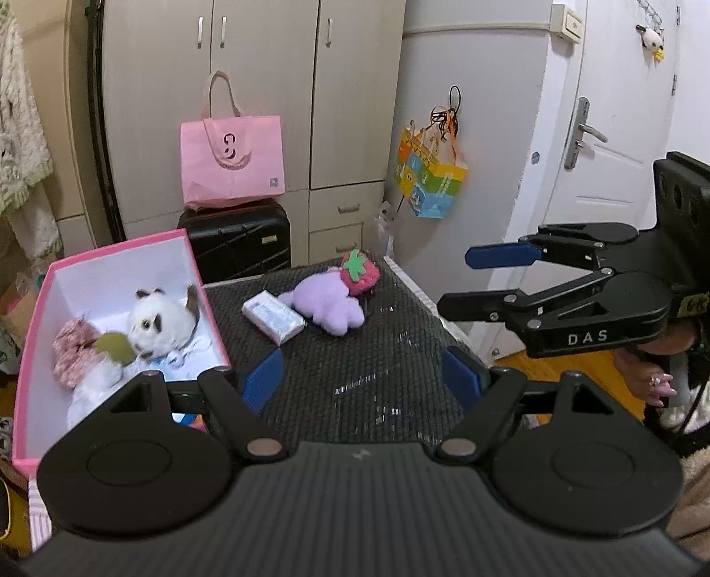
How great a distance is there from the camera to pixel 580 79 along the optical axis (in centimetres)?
62.5

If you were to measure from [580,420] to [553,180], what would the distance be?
3.101ft

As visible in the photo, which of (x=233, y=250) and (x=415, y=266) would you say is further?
(x=415, y=266)

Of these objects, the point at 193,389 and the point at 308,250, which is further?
the point at 308,250

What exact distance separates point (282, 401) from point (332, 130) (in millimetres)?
1039

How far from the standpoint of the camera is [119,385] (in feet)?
0.861

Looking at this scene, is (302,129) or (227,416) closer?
(227,416)

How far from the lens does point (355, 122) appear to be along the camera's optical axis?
1.153m

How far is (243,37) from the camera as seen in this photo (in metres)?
0.785

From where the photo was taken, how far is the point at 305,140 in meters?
1.101

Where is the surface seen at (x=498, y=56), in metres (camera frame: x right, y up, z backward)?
(0.385, 0.604, -0.710)

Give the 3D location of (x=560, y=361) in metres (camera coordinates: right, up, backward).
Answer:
(0.906, -0.388, -1.254)

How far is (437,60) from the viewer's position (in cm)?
94.5

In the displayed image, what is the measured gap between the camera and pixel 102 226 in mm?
1007

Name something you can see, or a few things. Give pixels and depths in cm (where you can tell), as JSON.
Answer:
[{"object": "white tissue pack", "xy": [273, 318], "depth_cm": 40.1}, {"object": "pale wardrobe", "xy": [262, 89], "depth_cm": 92.0}, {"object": "open pink box", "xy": [40, 320]}, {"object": "purple plush toy", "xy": [326, 306], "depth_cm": 41.7}, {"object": "dark mesh table", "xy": [355, 369]}, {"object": "green ball", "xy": [116, 349], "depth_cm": 29.2}]

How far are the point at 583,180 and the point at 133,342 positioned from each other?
3.829 feet

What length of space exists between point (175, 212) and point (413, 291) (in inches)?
34.92

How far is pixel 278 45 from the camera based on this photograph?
855mm
